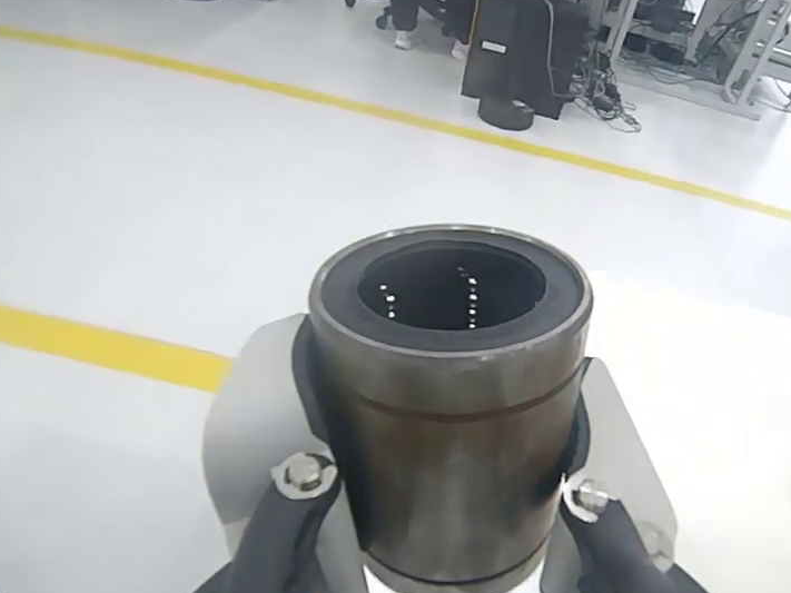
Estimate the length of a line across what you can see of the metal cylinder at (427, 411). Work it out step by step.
Real size ≈ 4.6 cm
Opposite edges: (325, 396), (571, 432)
Size in pixels = sqrt((571 - 325)^2 + (432 - 396)^2) = 249 px
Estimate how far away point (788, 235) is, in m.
2.177
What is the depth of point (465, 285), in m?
0.120
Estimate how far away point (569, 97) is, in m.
2.606
